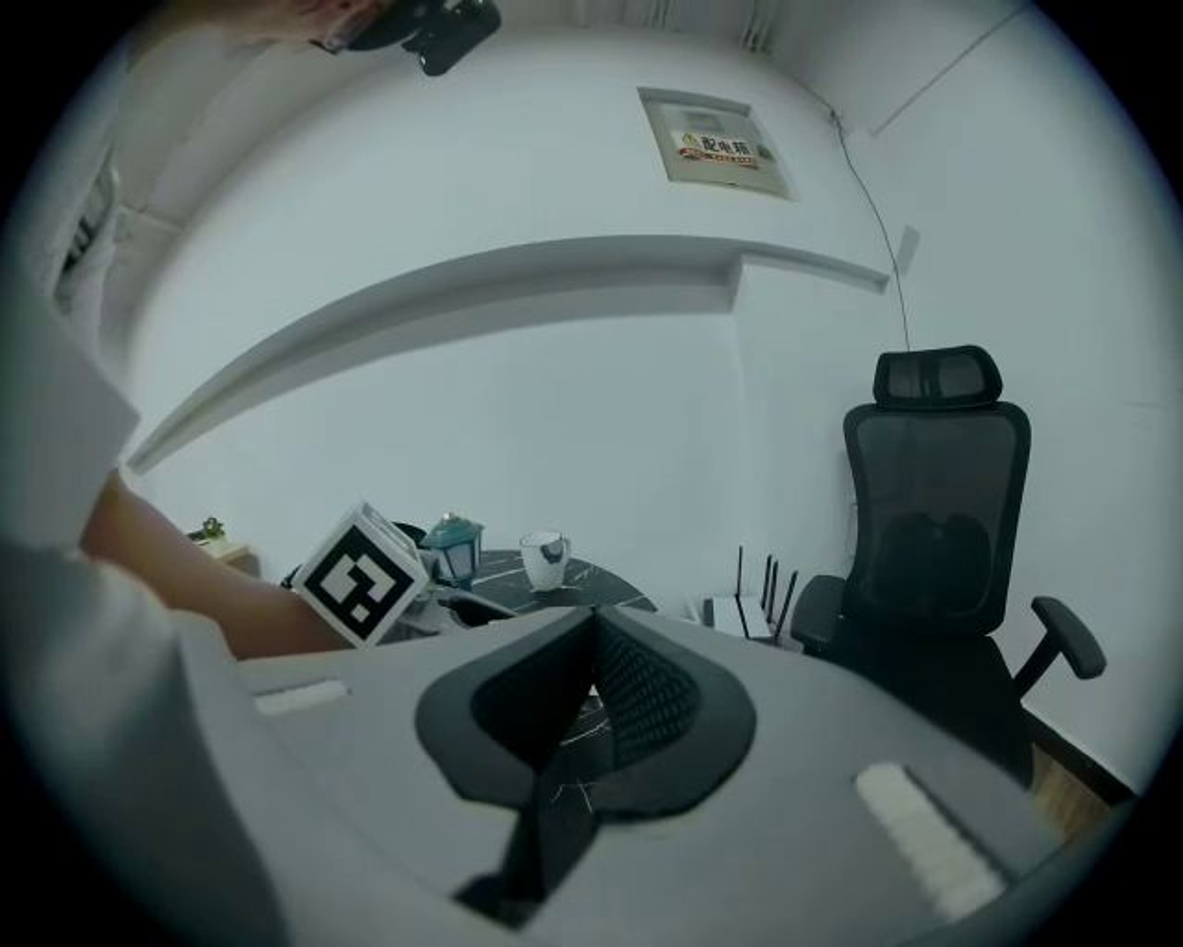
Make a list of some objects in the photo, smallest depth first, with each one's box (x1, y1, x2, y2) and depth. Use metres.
- teal lantern: [420, 512, 484, 590]; 0.307 m
- white mug: [519, 531, 571, 592]; 0.447 m
- white router: [702, 547, 797, 646]; 0.699 m

